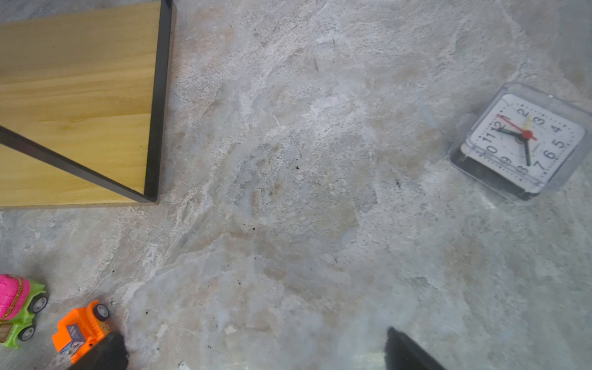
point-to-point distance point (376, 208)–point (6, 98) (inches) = 14.4
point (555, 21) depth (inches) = 10.3
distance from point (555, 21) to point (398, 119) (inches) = 5.8
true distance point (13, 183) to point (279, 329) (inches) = 10.4
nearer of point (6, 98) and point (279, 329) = point (279, 329)
